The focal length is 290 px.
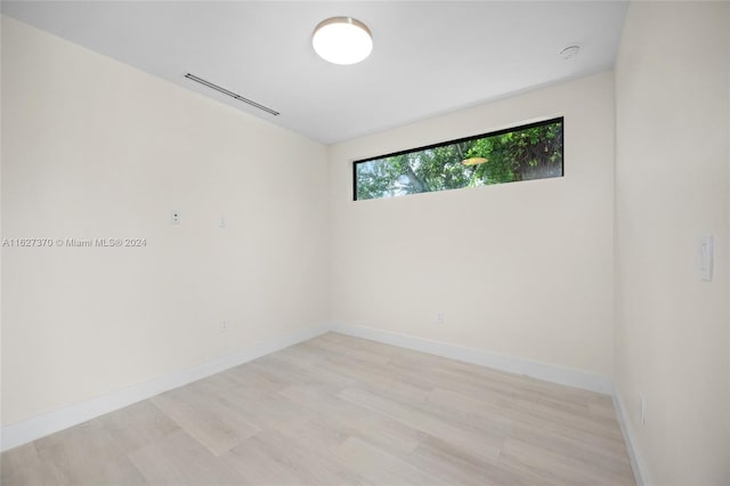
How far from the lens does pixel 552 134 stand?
2.65m

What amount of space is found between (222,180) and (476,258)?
2688mm

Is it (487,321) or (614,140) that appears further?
(487,321)

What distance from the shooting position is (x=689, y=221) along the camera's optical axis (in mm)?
891

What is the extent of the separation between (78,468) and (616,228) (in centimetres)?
383

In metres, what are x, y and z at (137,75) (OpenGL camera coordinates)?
(-1.84, 1.35, -2.32)

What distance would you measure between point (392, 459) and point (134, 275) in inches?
91.2

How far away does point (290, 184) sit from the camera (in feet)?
11.9

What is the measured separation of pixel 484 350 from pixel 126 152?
11.9ft

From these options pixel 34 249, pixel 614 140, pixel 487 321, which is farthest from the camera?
pixel 487 321

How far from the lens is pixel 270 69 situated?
7.59ft

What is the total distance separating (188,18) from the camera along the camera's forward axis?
179 cm

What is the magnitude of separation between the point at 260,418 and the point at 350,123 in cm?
304

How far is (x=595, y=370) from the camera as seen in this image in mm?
2371

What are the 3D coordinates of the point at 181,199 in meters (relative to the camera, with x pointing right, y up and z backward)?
(-1.65, 0.40, -2.60)

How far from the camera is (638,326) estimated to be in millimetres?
1509

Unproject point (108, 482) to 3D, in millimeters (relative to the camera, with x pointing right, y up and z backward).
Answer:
(-1323, -1235, -1487)

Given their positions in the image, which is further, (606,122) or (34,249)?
(606,122)

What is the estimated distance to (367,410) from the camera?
2145 mm

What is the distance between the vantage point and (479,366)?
113 inches

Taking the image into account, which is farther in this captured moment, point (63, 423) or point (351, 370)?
point (351, 370)

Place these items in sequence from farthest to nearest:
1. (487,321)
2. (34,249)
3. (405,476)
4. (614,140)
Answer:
1. (487,321)
2. (614,140)
3. (34,249)
4. (405,476)

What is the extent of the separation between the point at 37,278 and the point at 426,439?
2.70 meters
